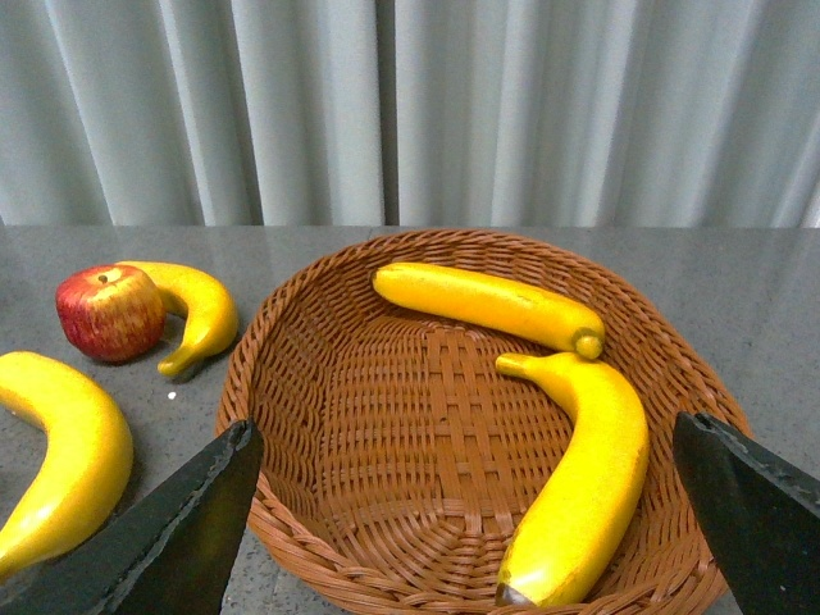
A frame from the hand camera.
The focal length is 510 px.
* **the side banana @ (584, 479) position wrt fingertips:** 7 cm right, 11 cm down and 9 cm forward
* **the far-wall banana @ (486, 305) offset from the jaw tips along pointing direction:** 26 cm
* **hand lateral shift for the far-wall banana @ (486, 305):** 5 cm right
